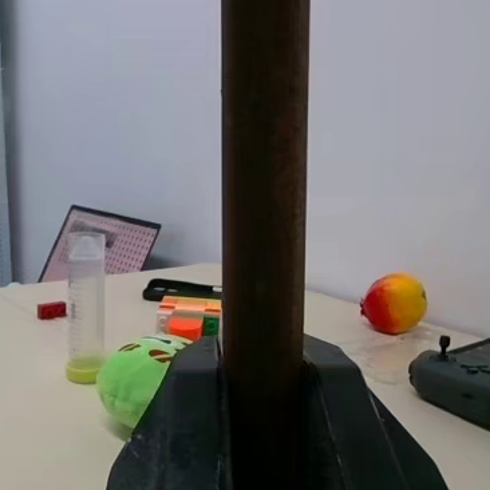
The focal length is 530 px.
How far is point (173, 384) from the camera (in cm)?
7.3
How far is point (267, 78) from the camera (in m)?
0.070
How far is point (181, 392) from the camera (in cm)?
7.1
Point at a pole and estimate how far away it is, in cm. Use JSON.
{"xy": [264, 15], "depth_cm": 6.8}
